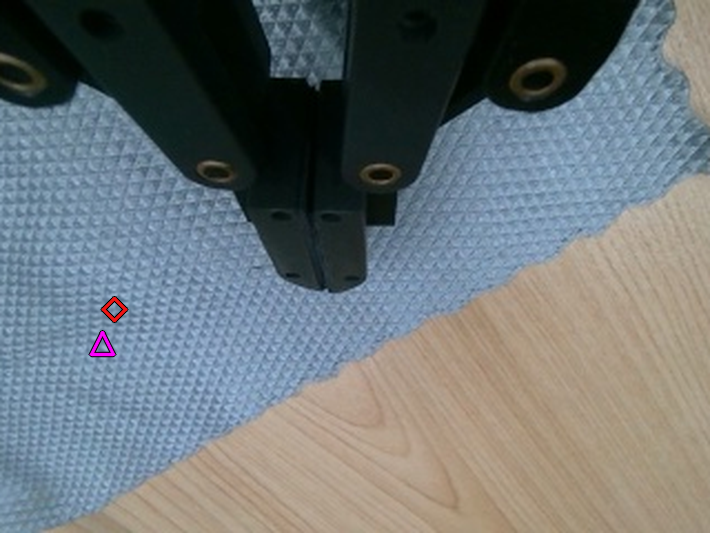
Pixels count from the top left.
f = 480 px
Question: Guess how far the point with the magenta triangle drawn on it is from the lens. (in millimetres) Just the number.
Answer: 131

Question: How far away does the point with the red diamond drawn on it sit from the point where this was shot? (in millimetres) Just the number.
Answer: 125

